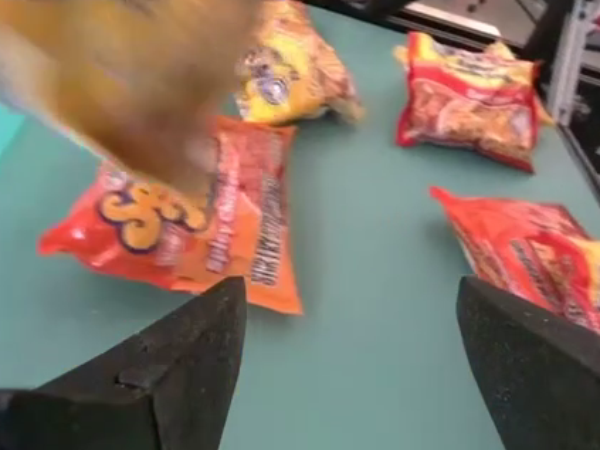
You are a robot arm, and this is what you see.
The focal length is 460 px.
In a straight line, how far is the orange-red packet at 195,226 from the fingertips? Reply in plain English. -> Straight-line range from the fingertips to the orange-red packet at 195,226: 0.140 m.
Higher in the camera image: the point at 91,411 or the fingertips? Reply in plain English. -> In the camera image, the fingertips appear higher than the point at 91,411.
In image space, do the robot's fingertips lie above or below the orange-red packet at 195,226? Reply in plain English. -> The robot's fingertips appear below the orange-red packet at 195,226 in the photo.
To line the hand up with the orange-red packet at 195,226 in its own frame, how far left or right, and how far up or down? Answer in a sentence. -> The gripper should go 0.069 m to the left and 0.029 m down.
